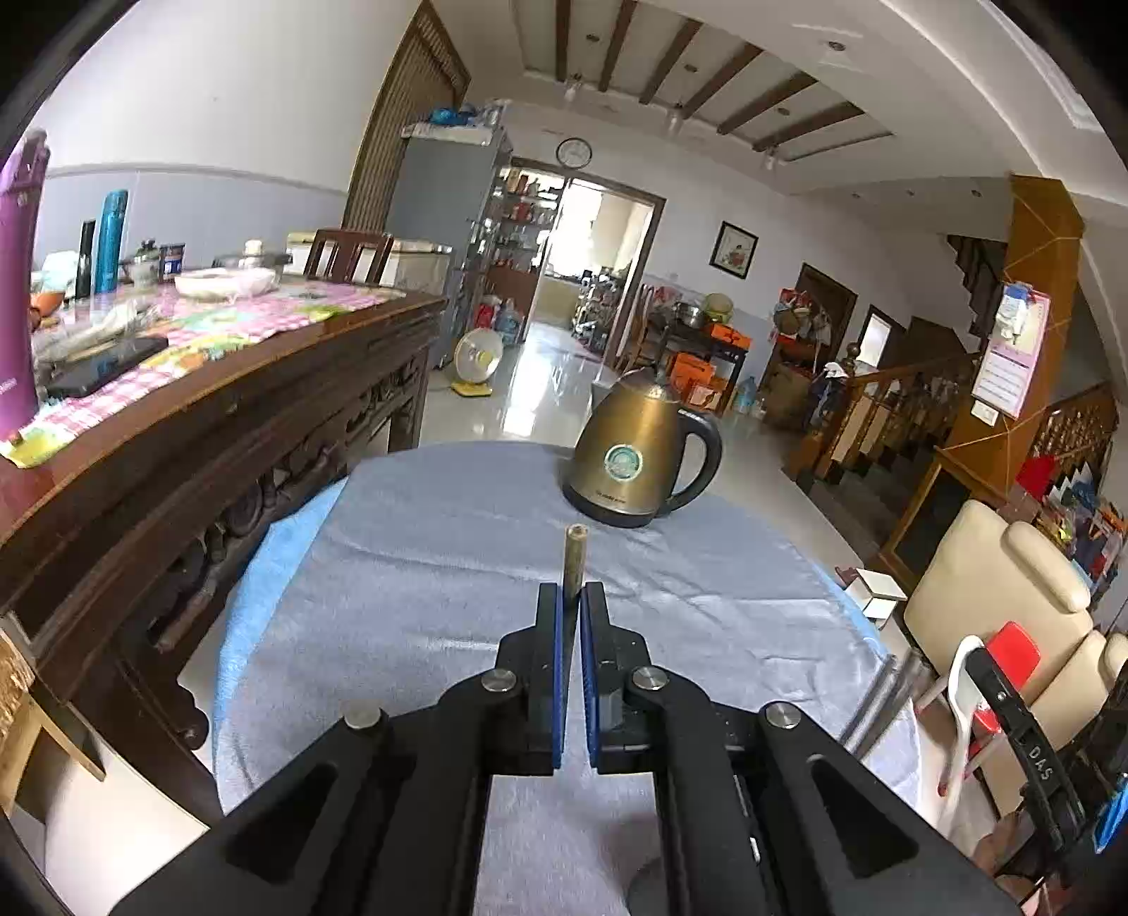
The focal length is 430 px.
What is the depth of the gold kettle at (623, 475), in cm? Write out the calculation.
Actual span ≈ 20.8 cm
Edges: (588, 515), (685, 407)
Apparent span = √((685 - 588)² + (515 - 407)²) = 145 px
Distance = focal length · actual span / apparent span = 430 · 20.8 / 145 = 61.7 cm
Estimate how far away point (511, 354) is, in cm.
381.7
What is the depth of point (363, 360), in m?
0.545
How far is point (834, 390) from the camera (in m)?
2.686
